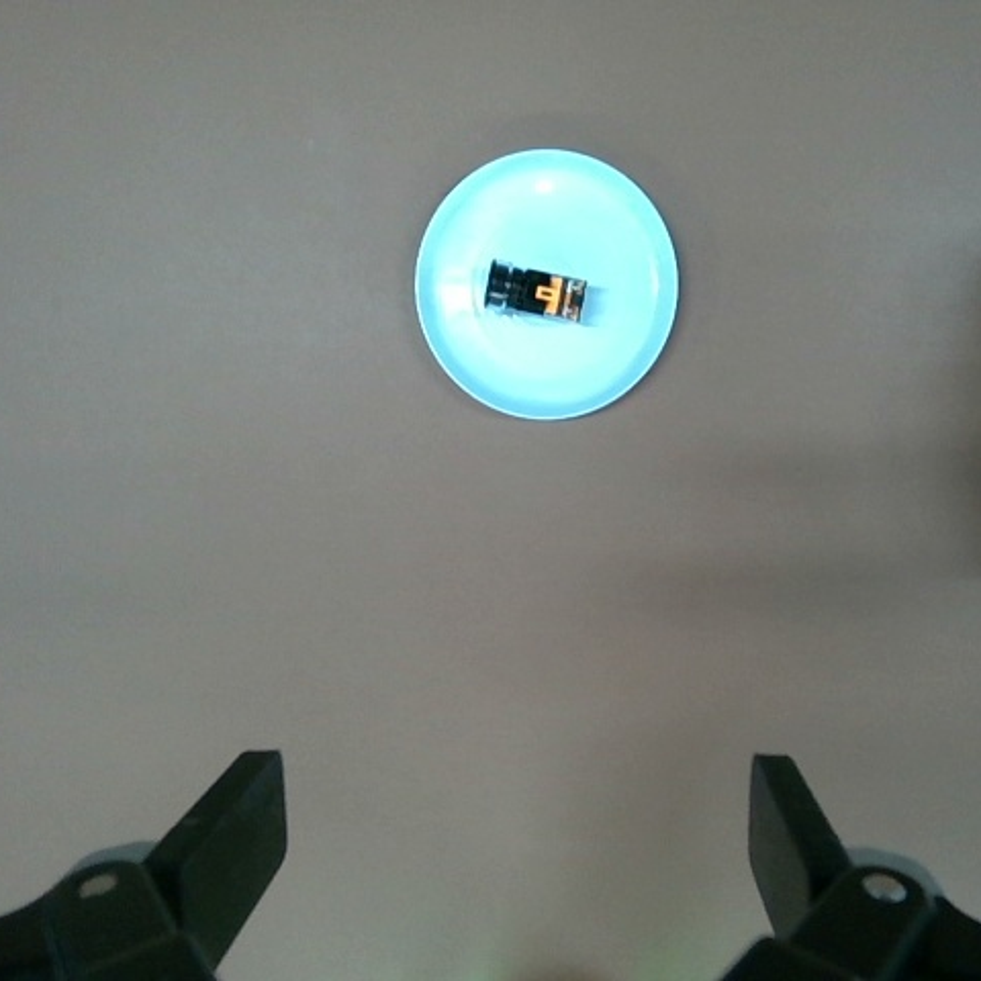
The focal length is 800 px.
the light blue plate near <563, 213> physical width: 18.5cm
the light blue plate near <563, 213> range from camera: 56.0cm
